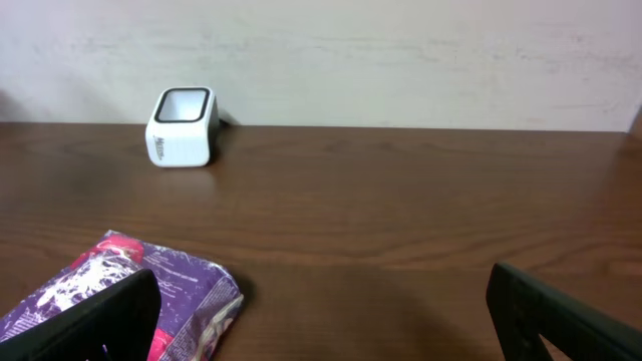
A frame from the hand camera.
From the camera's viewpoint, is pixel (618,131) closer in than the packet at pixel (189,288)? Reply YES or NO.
NO
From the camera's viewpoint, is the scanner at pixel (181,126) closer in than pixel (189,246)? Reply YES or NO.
NO
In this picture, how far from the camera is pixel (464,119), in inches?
approximately 23.3 inches
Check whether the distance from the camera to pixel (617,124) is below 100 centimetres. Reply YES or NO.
YES
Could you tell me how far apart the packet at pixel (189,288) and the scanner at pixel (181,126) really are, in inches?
approximately 11.4 inches
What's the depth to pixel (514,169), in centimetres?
approximately 47.1 centimetres
